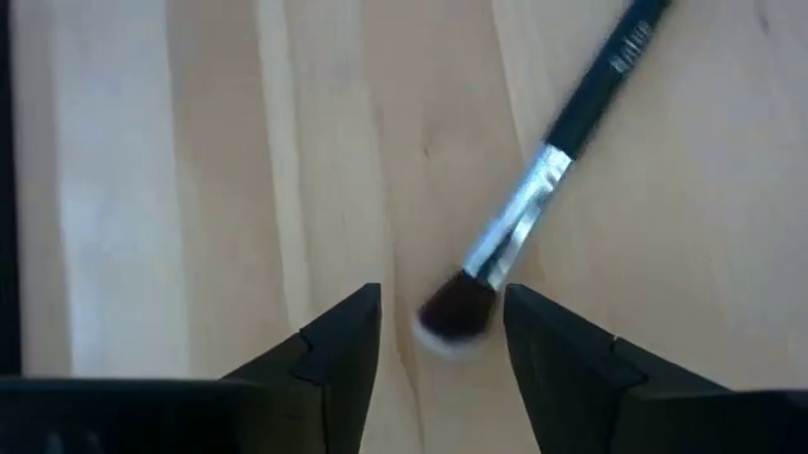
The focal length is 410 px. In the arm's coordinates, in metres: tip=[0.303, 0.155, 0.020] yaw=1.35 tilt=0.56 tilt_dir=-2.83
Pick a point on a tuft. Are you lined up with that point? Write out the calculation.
Tuft: pixel (451, 313)
Going straight down, the gripper lands at: (463, 298)
Offset right in the picture ~ -0.004 m
Offset up in the picture ~ -0.005 m
Picture right, in the arm's axes = (cos(yaw), sin(yaw)) = (cos(1.35), sin(1.35)) = (0.219, 0.976)
Picture up, in the arm's axes = (-sin(yaw), cos(yaw)) = (-0.976, 0.219)
Move = offset right * picture right + offset up * picture up = -0.004 * (0.219, 0.976) + (-0.005) * (-0.976, 0.219) = (0.004, -0.005) m
New position = tip + move = (0.303, 0.155) + (0.004, -0.005) = (0.307, 0.150) m
Distance to move = sqrt(0.004**2 + (-0.005)**2) = 0.006 m
Lined up (within 0.02 m)? 0.006 < 0.02, so yes
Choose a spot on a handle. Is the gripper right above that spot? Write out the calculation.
Handle: pixel (604, 77)
Going straight down, the gripper lands at: (463, 298)
Offset right in the picture ~ 0.046 m
Offset up in the picture ~ 0.068 m
Picture right, in the arm's axes = (cos(yaw), sin(yaw)) = (cos(1.35), sin(1.35)) = (0.219, 0.976)
Picture up, in the arm's axes = (-sin(yaw), cos(yaw)) = (-0.976, 0.219)
Move = offset right * picture right + offset up * picture up = 0.046 * (0.219, 0.976) + 0.068 * (-0.976, 0.219) = (-0.056, 0.060) m
New position = tip + move = (0.303, 0.155) + (-0.056, 0.060) = (0.247, 0.215) m
Distance to move = sqrt((-0.056)**2 + 0.060**2) = 0.082 m
Lined up (within 0.02 m)? 0.082 >= 0.02, so no
